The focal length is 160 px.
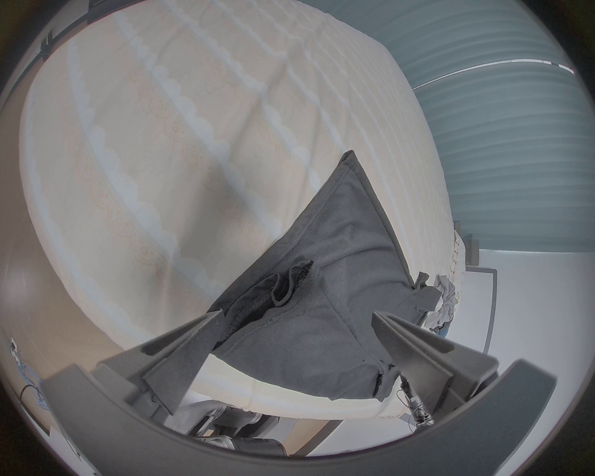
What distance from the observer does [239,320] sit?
123mm

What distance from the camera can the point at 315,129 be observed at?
0.177m

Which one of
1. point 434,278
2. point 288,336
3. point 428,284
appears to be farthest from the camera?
point 434,278

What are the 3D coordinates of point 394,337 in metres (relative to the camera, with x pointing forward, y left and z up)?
(0.064, -0.048, -0.049)

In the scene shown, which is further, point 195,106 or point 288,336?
point 288,336

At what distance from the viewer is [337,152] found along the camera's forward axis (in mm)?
200

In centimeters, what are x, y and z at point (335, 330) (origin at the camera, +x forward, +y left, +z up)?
(19.3, -5.2, -12.4)

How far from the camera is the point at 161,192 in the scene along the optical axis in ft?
0.317

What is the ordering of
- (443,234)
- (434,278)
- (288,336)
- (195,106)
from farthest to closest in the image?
(443,234)
(434,278)
(288,336)
(195,106)

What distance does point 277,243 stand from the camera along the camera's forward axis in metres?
0.152

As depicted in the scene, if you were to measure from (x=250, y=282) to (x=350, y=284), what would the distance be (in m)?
0.134

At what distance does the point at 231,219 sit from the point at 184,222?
38mm

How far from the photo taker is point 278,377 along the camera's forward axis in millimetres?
153

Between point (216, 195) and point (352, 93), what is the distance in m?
0.311

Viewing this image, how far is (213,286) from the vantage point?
12.1cm

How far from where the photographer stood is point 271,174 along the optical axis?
14.9cm

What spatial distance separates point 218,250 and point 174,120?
118mm

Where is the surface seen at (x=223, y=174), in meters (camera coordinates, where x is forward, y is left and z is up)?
(0.123, 0.061, 0.053)

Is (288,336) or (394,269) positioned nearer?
(288,336)

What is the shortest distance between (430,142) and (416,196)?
2.032 ft

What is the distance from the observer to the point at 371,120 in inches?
10.18

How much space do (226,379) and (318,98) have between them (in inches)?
14.16

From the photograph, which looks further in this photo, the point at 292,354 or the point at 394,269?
the point at 394,269
